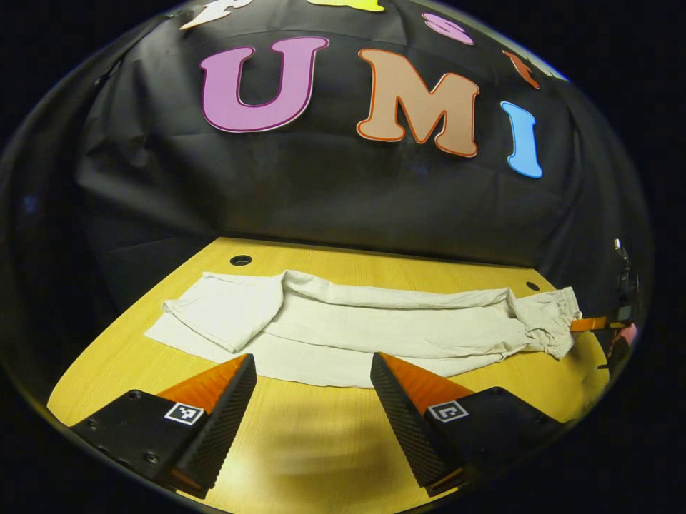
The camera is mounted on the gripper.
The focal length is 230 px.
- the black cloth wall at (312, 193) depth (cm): 50
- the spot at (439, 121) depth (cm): 39
